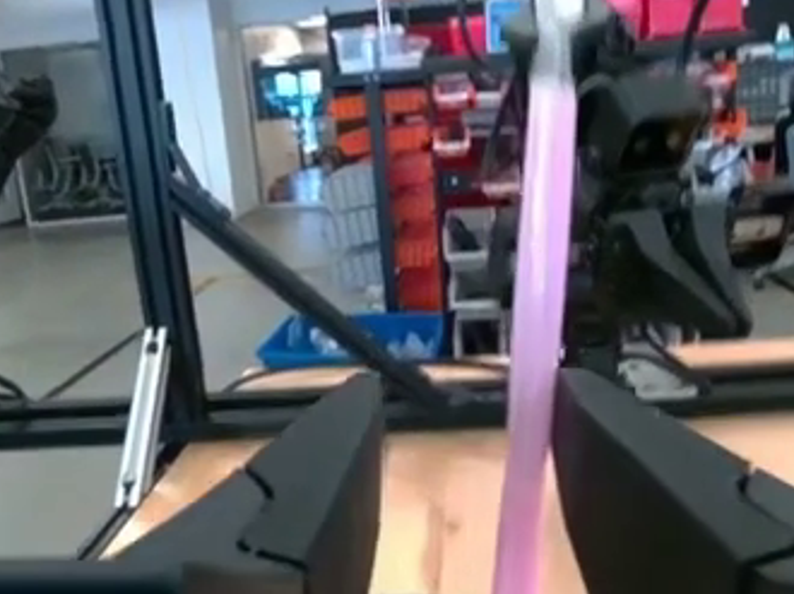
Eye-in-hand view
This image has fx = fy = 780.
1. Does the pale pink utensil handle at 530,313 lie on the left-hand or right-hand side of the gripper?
right
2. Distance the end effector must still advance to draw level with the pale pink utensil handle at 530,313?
13 mm
